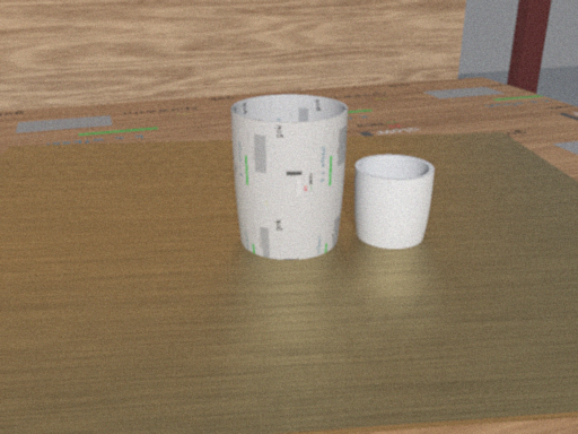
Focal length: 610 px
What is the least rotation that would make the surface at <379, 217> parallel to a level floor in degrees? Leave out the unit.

87

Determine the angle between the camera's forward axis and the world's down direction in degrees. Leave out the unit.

66

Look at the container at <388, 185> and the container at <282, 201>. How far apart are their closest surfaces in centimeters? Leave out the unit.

0.8

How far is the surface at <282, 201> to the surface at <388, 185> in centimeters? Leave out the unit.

6.4

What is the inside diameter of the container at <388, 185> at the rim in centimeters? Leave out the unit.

4.2

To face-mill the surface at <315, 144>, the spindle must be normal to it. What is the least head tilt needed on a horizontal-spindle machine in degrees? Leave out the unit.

0

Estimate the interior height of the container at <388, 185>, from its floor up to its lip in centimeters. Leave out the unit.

4.0

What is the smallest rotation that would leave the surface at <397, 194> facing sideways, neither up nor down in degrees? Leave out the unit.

1

